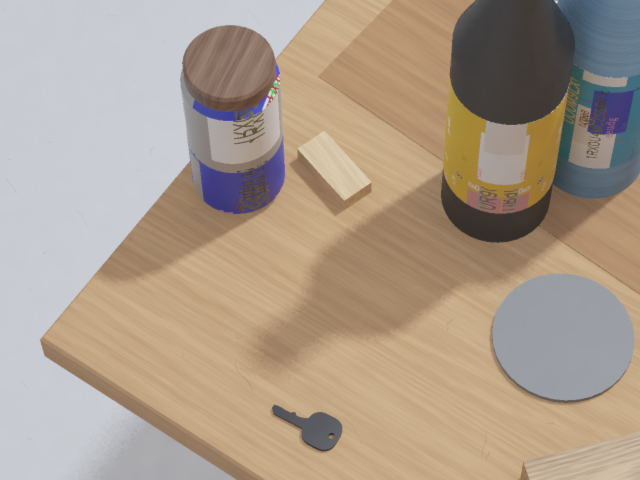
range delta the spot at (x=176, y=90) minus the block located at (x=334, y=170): 1.1 m
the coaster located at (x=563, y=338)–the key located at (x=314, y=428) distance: 0.2 m
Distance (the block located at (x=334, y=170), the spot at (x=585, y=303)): 0.2 m
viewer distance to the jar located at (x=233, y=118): 1.3 m
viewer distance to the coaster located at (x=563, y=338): 1.4 m
